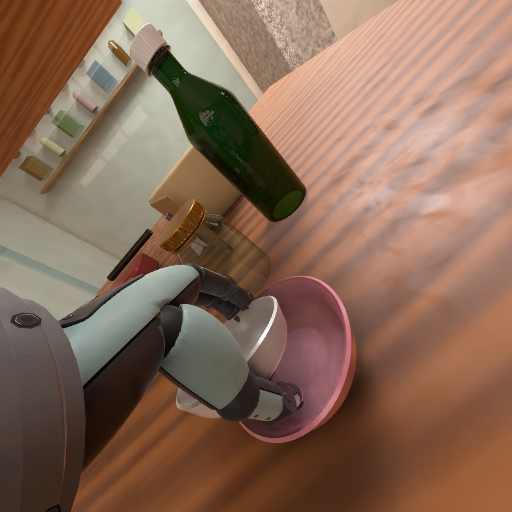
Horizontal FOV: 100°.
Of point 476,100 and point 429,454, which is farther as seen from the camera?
point 476,100

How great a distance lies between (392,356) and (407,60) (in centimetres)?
39.3

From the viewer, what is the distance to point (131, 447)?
9.45 inches

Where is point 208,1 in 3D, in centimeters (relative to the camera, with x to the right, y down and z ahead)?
(-48.5, -259.7, 217.6)

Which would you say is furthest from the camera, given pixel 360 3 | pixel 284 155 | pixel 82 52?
pixel 360 3

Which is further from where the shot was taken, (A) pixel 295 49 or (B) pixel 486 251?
(A) pixel 295 49

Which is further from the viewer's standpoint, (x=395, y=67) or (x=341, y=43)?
(x=341, y=43)

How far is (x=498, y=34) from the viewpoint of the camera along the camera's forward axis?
20.5 cm

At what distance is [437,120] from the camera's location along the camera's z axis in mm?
198

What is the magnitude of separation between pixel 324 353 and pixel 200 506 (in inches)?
5.55

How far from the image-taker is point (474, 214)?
0.440 ft

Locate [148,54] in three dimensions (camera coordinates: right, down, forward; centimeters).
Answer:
(-9.3, -17.4, 18.4)

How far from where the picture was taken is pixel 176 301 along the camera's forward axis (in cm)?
8.2

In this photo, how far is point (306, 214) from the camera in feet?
0.844

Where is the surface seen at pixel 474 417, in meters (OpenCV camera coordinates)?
(0.094, 0.069, 0.091)

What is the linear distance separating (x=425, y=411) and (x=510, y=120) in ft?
0.668

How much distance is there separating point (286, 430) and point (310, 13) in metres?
2.953

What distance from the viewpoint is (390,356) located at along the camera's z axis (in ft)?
0.405

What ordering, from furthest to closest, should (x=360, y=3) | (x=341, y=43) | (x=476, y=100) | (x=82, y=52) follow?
1. (x=360, y=3)
2. (x=82, y=52)
3. (x=341, y=43)
4. (x=476, y=100)

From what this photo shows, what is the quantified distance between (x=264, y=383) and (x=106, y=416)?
6.1cm

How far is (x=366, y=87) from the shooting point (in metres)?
0.335

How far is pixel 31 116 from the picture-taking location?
77.3 cm

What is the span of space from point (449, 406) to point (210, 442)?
0.553ft
